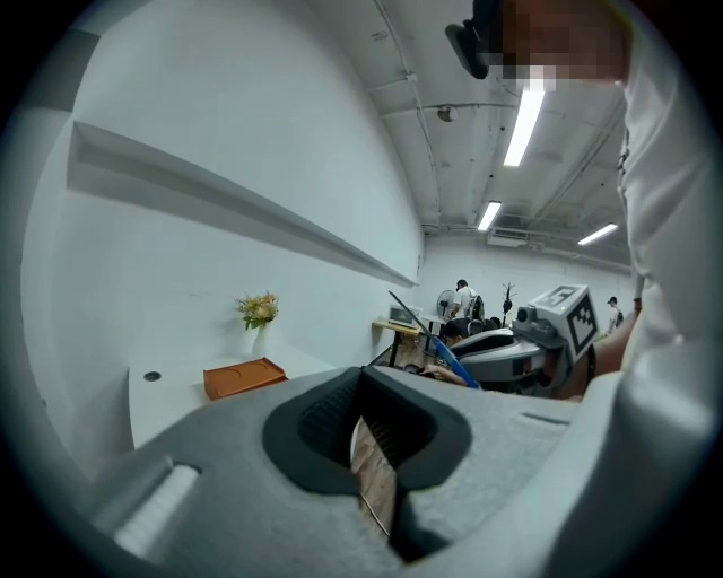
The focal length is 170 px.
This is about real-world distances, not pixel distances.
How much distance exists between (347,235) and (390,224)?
0.981 m

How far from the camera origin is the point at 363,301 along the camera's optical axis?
75.99 inches

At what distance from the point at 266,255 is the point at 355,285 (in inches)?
39.70

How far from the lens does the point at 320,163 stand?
845 mm

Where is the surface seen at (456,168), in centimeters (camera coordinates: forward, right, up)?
(222.6, 153.9, 187.7)

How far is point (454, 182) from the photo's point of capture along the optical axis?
100.75 inches

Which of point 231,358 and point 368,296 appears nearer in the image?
point 231,358

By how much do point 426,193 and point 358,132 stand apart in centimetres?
219.4

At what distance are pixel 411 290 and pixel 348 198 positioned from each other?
11.320ft

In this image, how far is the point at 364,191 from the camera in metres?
1.336

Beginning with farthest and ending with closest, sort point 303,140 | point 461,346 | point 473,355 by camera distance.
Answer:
1. point 303,140
2. point 461,346
3. point 473,355

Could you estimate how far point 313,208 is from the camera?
865mm

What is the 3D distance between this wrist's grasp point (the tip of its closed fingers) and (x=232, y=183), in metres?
0.754

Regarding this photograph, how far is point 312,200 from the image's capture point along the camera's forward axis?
85.0cm

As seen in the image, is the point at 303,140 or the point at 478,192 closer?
the point at 303,140

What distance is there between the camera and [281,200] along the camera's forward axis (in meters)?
0.684

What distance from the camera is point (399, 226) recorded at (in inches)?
91.41

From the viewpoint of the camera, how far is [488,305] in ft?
12.543

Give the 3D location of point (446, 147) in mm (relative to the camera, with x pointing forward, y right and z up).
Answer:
(1865, 1201, 1941)

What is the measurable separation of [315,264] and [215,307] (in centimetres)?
69.1

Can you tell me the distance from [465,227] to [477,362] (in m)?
4.596

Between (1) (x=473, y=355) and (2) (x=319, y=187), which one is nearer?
(1) (x=473, y=355)

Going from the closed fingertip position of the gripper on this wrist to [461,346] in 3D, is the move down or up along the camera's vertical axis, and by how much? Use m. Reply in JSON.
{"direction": "down", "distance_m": 0.028}

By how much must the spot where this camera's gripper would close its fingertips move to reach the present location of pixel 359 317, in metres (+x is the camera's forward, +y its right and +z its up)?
(1.786, -0.024, -0.315)

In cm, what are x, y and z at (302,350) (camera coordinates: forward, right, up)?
(114.2, -42.2, -46.9)

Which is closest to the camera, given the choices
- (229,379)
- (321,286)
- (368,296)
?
(229,379)

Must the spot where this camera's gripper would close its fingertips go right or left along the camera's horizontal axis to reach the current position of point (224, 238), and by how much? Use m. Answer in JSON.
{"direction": "left", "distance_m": 0.609}
